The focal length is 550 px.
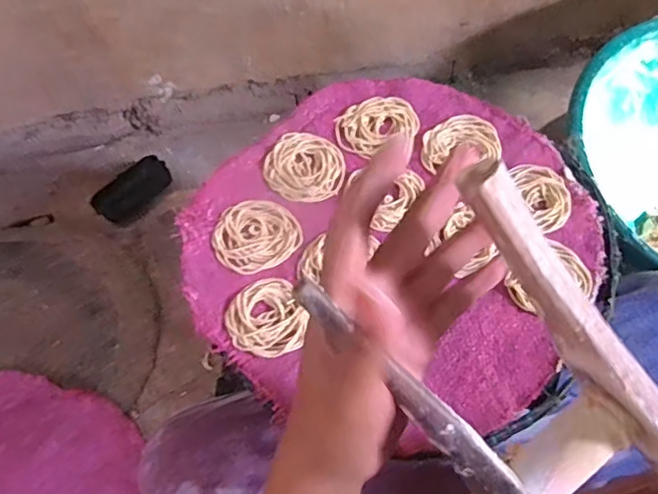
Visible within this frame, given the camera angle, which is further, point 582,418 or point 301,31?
point 301,31

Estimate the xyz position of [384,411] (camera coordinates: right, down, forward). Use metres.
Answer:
(0.023, 0.069, 0.219)

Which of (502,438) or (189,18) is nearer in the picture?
(502,438)

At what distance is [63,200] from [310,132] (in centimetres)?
45.8

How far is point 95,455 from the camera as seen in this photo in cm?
66.5

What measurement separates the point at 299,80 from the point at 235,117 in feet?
0.368

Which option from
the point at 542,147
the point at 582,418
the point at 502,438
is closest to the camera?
the point at 582,418

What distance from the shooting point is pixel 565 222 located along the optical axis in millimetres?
472

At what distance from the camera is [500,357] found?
0.412 metres

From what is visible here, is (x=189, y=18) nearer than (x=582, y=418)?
No

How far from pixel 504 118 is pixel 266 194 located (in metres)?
0.236

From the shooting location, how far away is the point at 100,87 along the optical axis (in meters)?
0.803

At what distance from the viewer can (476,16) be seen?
807mm

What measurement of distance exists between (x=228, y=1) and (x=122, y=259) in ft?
1.189

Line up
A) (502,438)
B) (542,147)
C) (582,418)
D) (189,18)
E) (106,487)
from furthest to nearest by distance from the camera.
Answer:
(189,18) > (106,487) > (542,147) > (502,438) > (582,418)

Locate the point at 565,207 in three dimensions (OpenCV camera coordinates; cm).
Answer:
(21.3, -3.4, 47.3)

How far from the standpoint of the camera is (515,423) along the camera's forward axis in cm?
38.1

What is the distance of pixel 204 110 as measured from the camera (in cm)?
86.0

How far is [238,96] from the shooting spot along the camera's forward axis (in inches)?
33.58

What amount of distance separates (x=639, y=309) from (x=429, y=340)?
0.294 m

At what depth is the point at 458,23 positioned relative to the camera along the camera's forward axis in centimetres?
81.0

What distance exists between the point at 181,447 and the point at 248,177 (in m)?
0.241

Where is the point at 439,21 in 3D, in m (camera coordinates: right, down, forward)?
(0.160, -0.312, 0.800)
